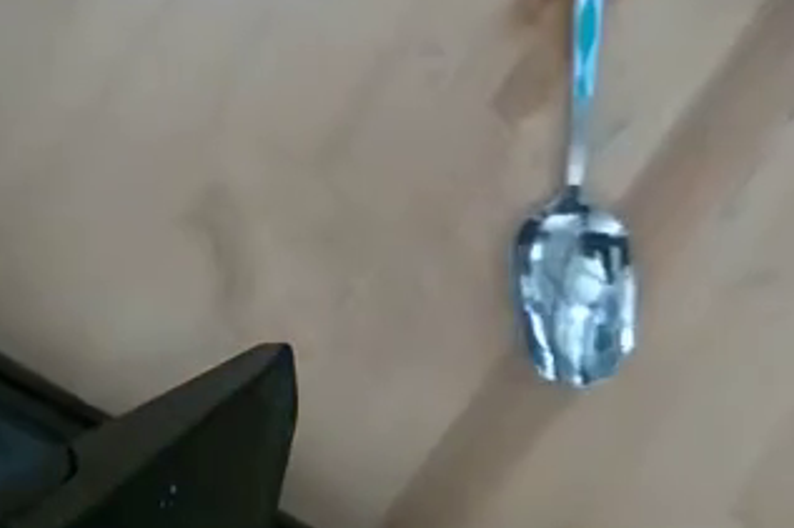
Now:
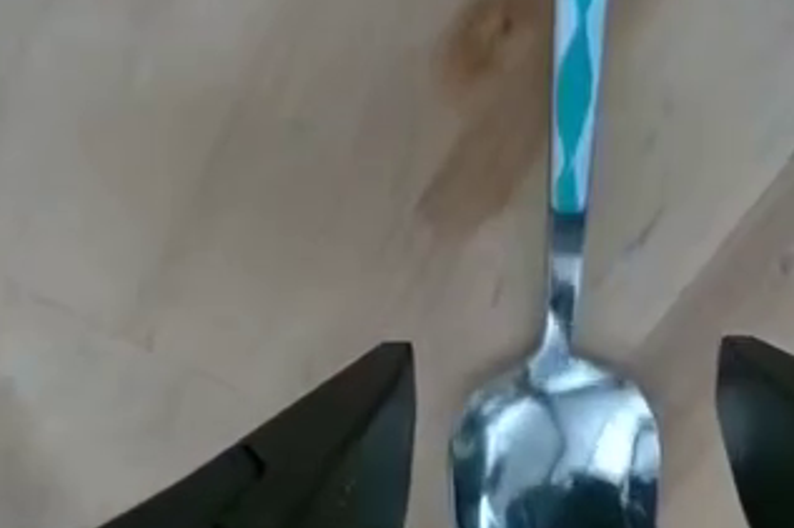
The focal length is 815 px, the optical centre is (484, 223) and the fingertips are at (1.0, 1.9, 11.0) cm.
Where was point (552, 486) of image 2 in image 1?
[569, 283]
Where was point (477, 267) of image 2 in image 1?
[525, 143]
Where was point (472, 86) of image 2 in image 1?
[525, 32]
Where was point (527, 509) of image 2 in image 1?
[554, 297]
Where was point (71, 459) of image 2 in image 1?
[271, 255]
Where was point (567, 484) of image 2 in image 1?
[578, 282]
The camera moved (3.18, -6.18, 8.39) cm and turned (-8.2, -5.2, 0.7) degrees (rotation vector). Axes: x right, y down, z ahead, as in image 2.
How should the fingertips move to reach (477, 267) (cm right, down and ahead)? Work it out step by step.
Match in image 1: (525, 143)
Lens distortion: small
With the camera's turn undone = (525, 143) rotated by (8.2, 5.2, -0.7) degrees = (600, 20)
Shift in y = 20 - 267 = -247 px
Pixels from centre = 20 - 223 = -203 px
Depth = (focal length × move down - pixels from centre × move ahead) / shift = (815 × (-6.18) - (-203) × 8.39) / (-247) = (-5036.7 - (-1703.17)) / (-247) = -3333.53 / (-247) = 13.5 cm
Right of the camera = (x - centre x) × depth / focal length = (477 - 484) × 13.5 / 815 = -0.1 cm
Down from the camera = (y - centre y) × depth / focal length = (267 - 223) × 13.5 / 815 = 0.7 cm
From the fingertips = (right, down, depth) - fingertips = (-0.1, 0.7, 13.5) - (1.0, 1.9, 11.0) = (-1.1, -1.2, 2.5) cm
Between the fingers? no
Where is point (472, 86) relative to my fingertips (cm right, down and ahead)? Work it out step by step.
Match in image 1: (525, 32)
Lens distortion: small
With the camera's turn undone = (525, 32) rotated by (8.2, 5.2, -0.7) degrees = (600, -100)
Shift in y = -100 - 86 = -186 px
Pixels from centre = -100 - 223 = -323 px
Depth = (focal length × move down - pixels from centre × move ahead) / shift = (815 × (-6.18) - (-323) × 8.39) / (-186) = (-5036.7 - (-2709.97)) / (-186) = -2326.73 / (-186) = 12.5 cm
Right of the camera = (x - centre x) × depth / focal length = (472 - 484) × 12.5 / 815 = -0.2 cm
Down from the camera = (y - centre y) × depth / focal length = (86 - 223) × 12.5 / 815 = -2.1 cm
From the fingertips = (right, down, depth) - fingertips = (-0.2, -2.1, 12.5) - (1.0, 1.9, 11.0) = (-1.2, -4.0, 1.5) cm
Between the fingers? no
